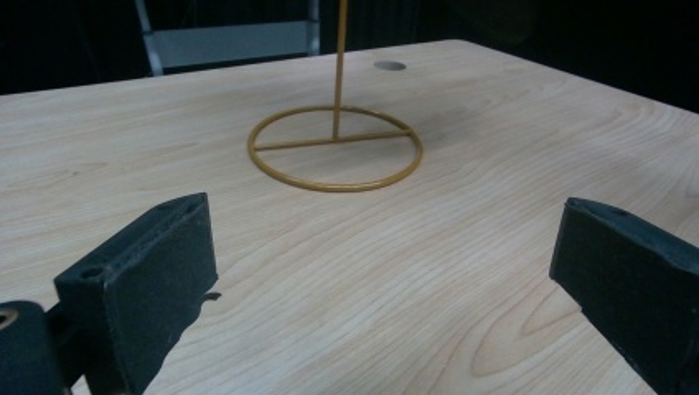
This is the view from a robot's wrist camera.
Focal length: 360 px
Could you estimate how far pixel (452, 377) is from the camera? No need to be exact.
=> 16 cm.
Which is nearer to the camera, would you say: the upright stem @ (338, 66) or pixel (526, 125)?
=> The upright stem @ (338, 66).
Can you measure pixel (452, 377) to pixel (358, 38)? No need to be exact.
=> 255 cm.
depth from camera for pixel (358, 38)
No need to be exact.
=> 243 cm.
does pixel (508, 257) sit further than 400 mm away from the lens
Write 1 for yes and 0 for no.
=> 0
